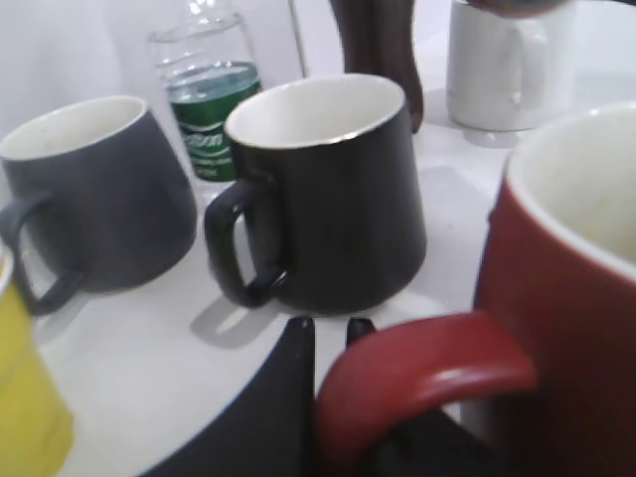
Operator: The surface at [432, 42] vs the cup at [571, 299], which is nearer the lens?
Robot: the cup at [571, 299]
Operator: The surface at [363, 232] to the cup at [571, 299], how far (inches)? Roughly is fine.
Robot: 6 in
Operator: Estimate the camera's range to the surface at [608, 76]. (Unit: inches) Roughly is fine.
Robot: 16 in
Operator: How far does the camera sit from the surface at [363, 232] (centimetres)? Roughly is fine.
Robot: 21 cm
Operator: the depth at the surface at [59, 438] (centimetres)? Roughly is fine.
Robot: 19 cm
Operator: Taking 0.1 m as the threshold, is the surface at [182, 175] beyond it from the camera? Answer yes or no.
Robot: yes
